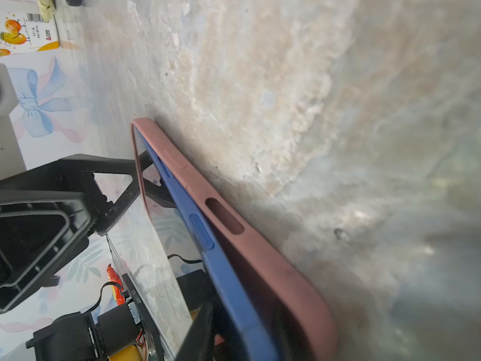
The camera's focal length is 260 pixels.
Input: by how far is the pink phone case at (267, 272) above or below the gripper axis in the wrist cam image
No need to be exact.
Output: 2 cm up
